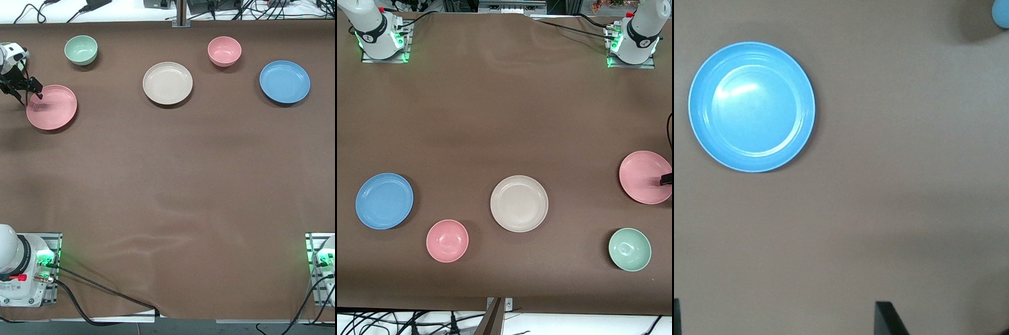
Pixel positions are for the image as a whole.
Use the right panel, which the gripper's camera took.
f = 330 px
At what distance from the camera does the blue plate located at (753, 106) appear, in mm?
From the lens, the blue plate located at (753, 106) is about 527 mm away.
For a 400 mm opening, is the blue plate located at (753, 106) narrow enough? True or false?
True.
